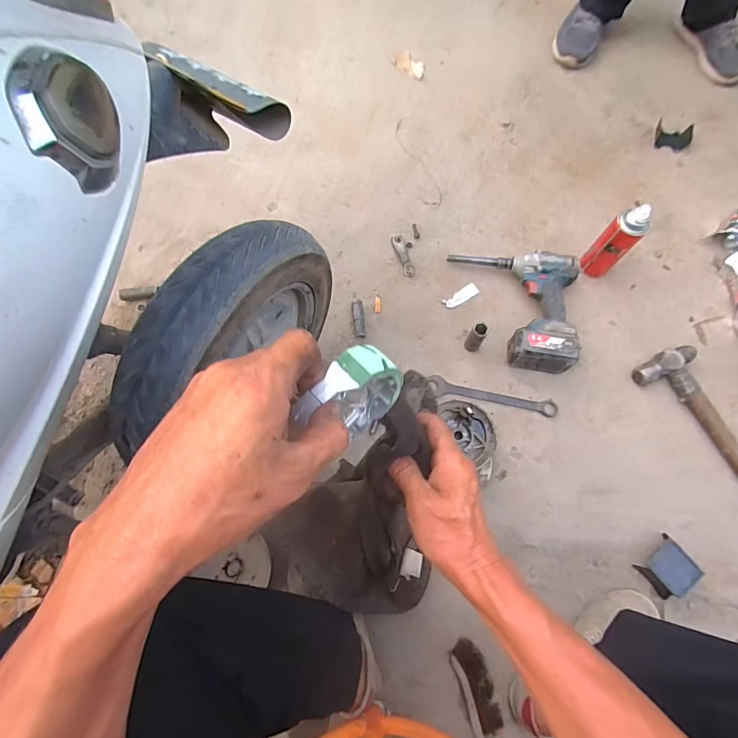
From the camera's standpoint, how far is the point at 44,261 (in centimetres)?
29.2

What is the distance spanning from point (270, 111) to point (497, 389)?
585mm

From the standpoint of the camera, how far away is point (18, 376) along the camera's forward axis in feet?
0.984

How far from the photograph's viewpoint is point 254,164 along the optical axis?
0.969 m

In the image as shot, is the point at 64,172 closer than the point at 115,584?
No

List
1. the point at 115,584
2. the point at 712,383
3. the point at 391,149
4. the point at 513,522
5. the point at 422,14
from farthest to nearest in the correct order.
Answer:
1. the point at 422,14
2. the point at 391,149
3. the point at 712,383
4. the point at 513,522
5. the point at 115,584

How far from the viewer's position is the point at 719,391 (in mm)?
803

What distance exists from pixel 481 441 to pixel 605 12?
3.684 feet

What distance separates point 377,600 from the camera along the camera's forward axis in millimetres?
584

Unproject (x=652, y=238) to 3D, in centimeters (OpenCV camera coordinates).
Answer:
(61.7, -28.3, 90.9)

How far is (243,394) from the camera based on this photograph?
20.0 cm

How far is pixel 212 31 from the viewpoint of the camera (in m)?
1.112

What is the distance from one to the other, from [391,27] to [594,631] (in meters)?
1.425

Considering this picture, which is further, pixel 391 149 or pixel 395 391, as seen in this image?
pixel 391 149

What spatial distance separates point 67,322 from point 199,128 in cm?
30.7

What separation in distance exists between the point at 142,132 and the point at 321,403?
1.007 feet

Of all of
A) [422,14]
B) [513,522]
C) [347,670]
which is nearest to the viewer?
[347,670]

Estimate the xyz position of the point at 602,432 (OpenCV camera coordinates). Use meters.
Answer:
(0.431, 0.116, 0.770)

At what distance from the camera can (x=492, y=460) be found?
2.347 feet

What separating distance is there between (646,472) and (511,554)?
290 millimetres

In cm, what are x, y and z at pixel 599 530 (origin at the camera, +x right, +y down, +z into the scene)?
(39.6, 27.8, 71.9)

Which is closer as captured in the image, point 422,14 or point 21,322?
point 21,322

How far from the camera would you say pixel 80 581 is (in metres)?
0.181
